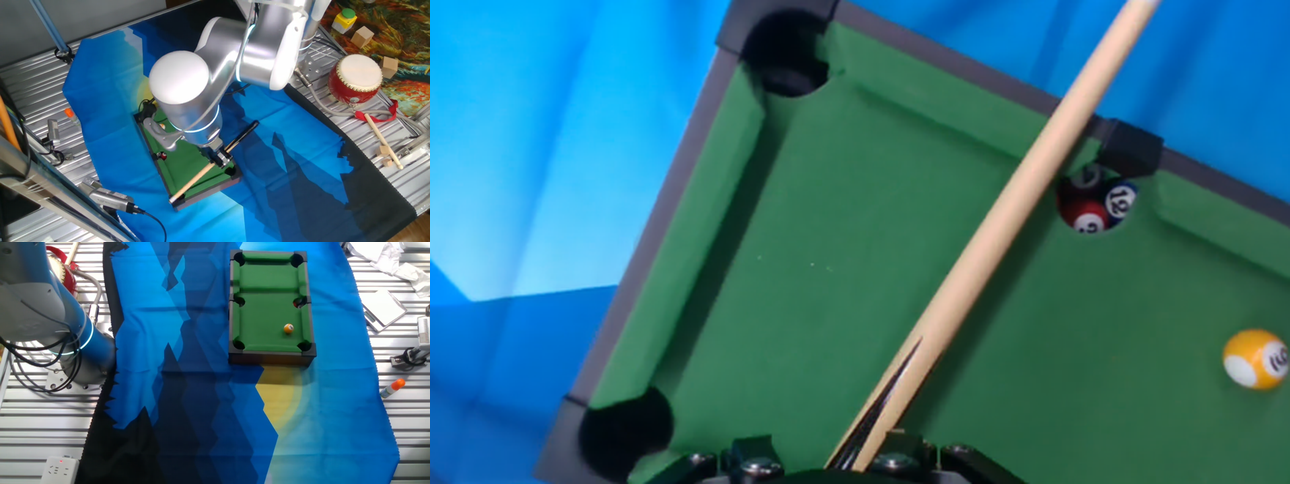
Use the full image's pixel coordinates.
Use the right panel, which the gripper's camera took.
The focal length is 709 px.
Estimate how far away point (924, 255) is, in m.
0.32
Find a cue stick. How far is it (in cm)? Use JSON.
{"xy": [1008, 223], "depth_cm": 28.7}
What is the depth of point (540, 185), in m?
0.36
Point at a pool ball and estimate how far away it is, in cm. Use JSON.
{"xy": [1255, 358], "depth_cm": 30.4}
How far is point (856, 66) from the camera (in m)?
0.29
